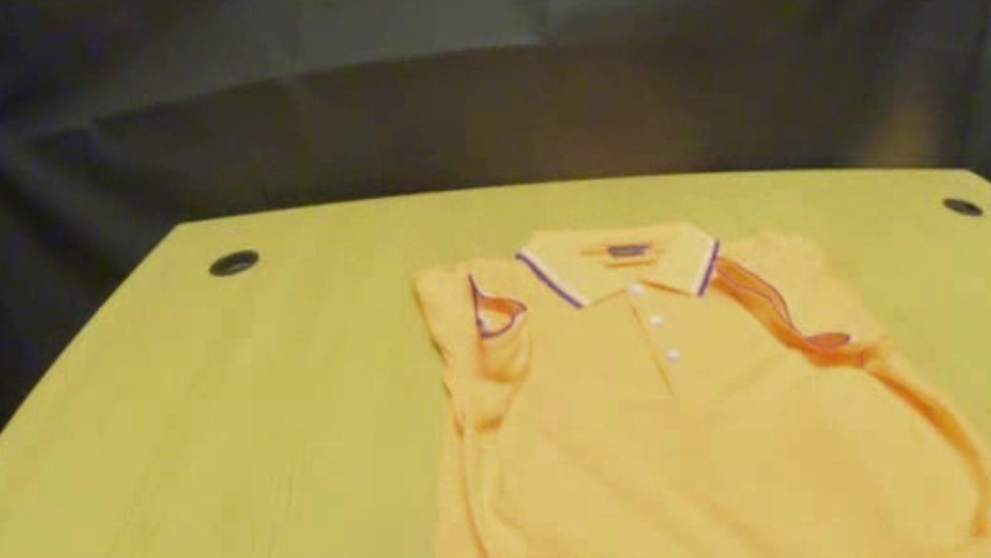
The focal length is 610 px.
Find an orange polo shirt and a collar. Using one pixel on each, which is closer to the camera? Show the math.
Orange polo shirt: at (705, 438), depth ≈ 34.2 cm
Collar: at (562, 257), depth ≈ 53.7 cm
Depths: 34.2 < 53.7
Closer: orange polo shirt
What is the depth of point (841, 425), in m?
0.34
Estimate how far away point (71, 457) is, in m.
0.32
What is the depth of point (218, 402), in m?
0.38
